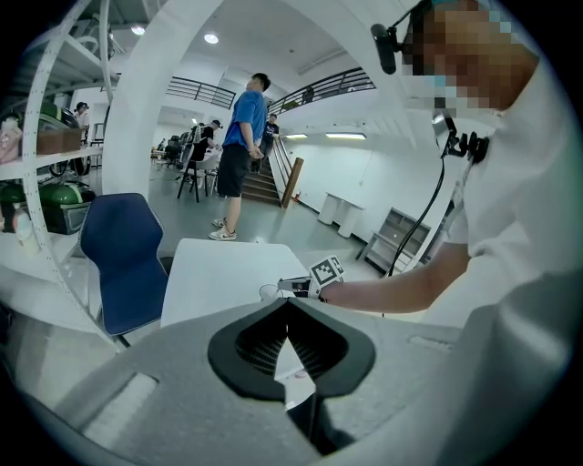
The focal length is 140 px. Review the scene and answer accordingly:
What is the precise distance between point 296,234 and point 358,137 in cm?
277.9

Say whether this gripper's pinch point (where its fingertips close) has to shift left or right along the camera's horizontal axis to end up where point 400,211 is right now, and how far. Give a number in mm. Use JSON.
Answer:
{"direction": "right", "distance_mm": 2251}

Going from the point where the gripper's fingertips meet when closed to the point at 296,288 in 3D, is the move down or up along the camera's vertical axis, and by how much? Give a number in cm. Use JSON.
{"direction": "down", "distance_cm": 11.2}

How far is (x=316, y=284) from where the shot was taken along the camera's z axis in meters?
0.340

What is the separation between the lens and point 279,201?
3573mm

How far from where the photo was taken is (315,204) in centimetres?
428.2

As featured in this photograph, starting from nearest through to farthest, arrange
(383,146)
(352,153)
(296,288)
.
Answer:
1. (296,288)
2. (383,146)
3. (352,153)

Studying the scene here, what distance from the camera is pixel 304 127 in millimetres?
4018

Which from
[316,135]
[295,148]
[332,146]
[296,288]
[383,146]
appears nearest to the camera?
[296,288]

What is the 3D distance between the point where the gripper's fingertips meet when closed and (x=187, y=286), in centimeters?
48.6

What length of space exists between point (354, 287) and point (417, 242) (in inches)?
115.04

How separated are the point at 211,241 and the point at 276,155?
13.970ft

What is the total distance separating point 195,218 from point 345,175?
3.630 metres

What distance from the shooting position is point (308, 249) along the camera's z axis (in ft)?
6.323

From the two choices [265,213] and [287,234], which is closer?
[287,234]

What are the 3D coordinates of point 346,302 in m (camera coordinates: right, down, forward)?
(0.139, 0.177, 0.303)

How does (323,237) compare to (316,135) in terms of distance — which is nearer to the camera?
(323,237)

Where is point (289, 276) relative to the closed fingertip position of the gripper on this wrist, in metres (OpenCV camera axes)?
(-0.013, 0.168, 0.546)

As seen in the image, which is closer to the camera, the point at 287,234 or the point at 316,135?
the point at 287,234

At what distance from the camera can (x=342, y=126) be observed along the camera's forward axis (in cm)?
308.1

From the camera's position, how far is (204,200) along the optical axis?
2.157 metres

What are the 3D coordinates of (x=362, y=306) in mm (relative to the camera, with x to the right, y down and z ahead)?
(170, 178, 281)

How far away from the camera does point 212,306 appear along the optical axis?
1.240 ft

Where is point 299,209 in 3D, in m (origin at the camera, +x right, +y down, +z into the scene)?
(0.257, -0.624, 3.931)

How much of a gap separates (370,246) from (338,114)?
316.0cm

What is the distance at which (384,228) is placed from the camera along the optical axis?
2.616 m

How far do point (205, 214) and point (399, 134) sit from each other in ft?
13.557
